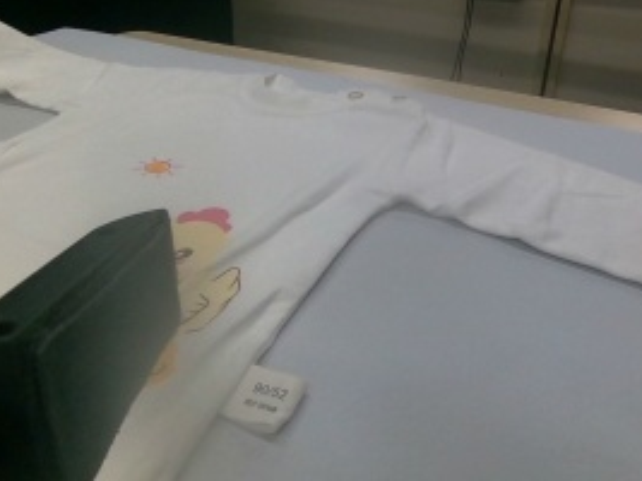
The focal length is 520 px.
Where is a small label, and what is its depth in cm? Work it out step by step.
Pixel: (260, 405)
Edges: (247, 430), (279, 373)
Apparent span = sqrt((279 - 247)^2 + (430 - 373)^2) = 65 px
True span: about 2.2 cm
Distance = focal length * true span / apparent span = 520 * 2.2 / 65 = 17.6 cm
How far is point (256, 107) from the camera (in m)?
0.414
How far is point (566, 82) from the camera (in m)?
1.487
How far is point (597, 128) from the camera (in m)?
0.405
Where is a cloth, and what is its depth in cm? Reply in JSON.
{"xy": [272, 162], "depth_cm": 33.7}
